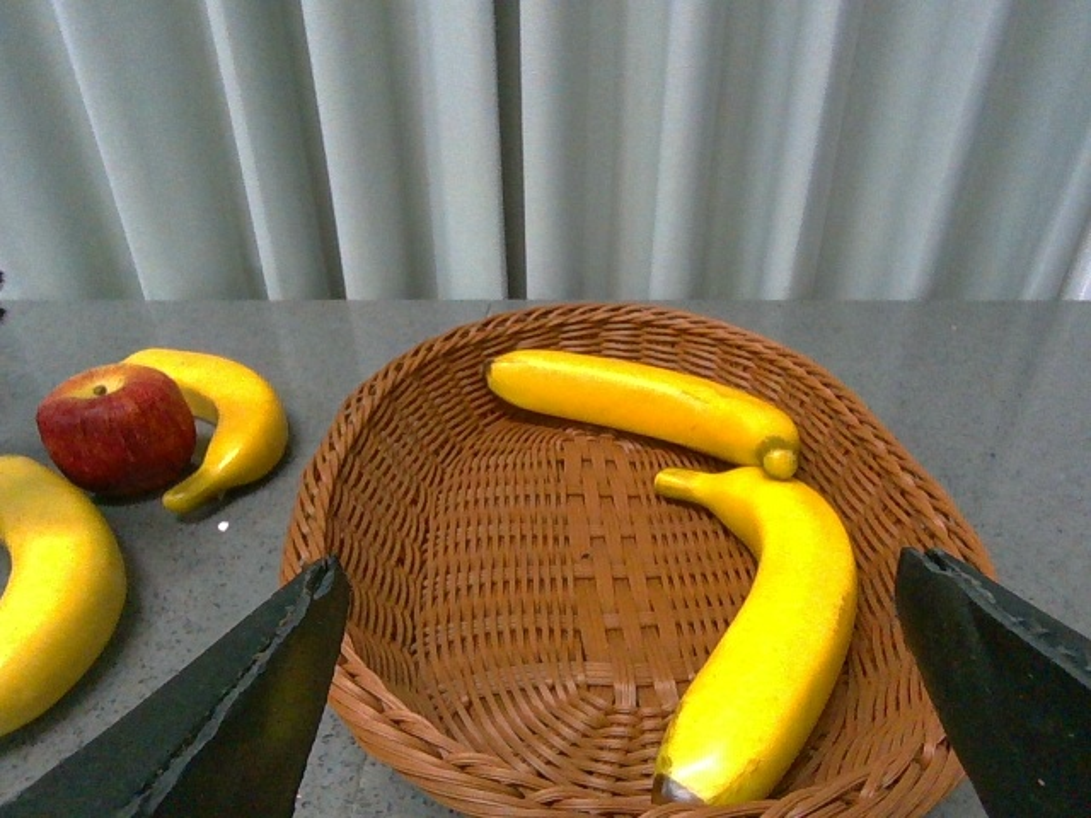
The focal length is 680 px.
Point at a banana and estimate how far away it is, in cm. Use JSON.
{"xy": [62, 600], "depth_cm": 26.4}
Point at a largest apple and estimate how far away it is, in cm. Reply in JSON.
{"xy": [115, 425], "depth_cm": 34.1}
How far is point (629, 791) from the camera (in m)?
0.223
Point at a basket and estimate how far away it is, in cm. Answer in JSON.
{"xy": [542, 604], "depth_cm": 29.2}
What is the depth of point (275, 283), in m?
0.635
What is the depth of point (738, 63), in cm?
56.6
